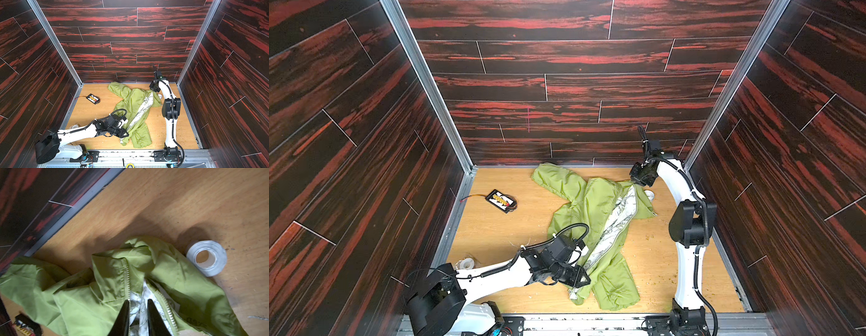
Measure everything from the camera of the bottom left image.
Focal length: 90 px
Side offset from my fingertips to the white tape roll near column 206, row 257? In cm, please.
=> 12.6 cm to the right
Find the gripper-frame vertical offset from the pointing axis to the white tape roll near column 206, row 257. In cm, please.
=> 0.2 cm up
Range to the white tape roll near column 206, row 257? In cm, please.
=> 16.7 cm
